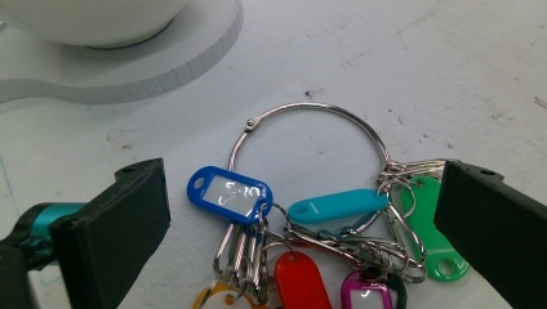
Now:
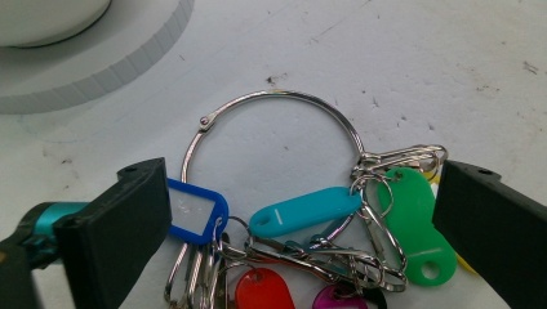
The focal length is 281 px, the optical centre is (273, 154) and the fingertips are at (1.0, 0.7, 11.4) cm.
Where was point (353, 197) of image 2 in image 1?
[380, 197]
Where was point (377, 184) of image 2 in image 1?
[401, 189]
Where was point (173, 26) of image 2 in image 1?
[226, 41]
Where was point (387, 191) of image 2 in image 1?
[410, 195]
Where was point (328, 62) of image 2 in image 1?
[359, 83]
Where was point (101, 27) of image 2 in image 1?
[165, 36]
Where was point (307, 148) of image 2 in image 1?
[339, 154]
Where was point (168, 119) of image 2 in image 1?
[217, 118]
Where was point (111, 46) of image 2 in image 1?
[173, 53]
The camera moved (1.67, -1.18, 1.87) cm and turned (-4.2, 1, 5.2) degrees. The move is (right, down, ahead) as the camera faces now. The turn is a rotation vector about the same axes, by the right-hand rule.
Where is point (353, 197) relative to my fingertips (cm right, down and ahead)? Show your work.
Match in image 1: (380, 197)
Lens distortion: small
With the camera's turn undone = (380, 197) rotated by (4.2, -1, -5.2) degrees = (376, 166)
Disparity in y = 166 − 197 = -31 px
Pixels from centre = 166 − 154 = 12 px
Depth = (focal length × move down − pixels from centre × move ahead) / disparity = (281 × (-1.18) − 12 × 1.87) / (-31) = (-331.58 − 22.44) / (-31) = -354.02 / (-31) = 11.4 cm
Right of the camera = (x − centre x) × depth / focal length = (353 − 273) × 11.4 / 281 = 3.2 cm
Down from the camera = (y − centre y) × depth / focal length = (197 − 154) × 11.4 / 281 = 1.7 cm
From the fingertips = (right, down, depth) − fingertips = (3.2, 1.7, 11.4) − (1.0, 0.7, 11.4) = (2.2, 1.0, 0.0) cm
Between the fingers? maybe
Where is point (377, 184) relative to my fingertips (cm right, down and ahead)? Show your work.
Match in image 1: (401, 189)
Lens distortion: small
With the camera's turn undone = (401, 189) rotated by (4.2, -1, -5.2) degrees = (396, 157)
Disparity in y = 157 − 184 = -27 px
Pixels from centre = 157 − 154 = 3 px
Depth = (focal length × move down − pixels from centre × move ahead) / disparity = (281 × (-1.18) − 3 × 1.87) / (-27) = (-331.58 − 5.61) / (-27) = -337.19 / (-27) = 12.5 cm
Right of the camera = (x − centre x) × depth / focal length = (377 − 273) × 12.5 / 281 = 4.6 cm
Down from the camera = (y − centre y) × depth / focal length = (184 − 154) × 12.5 / 281 = 1.3 cm
From the fingertips = (right, down, depth) − fingertips = (4.6, 1.3, 12.5) − (1.0, 0.7, 11.4) = (3.6, 0.6, 1.1) cm
Between the fingers? maybe
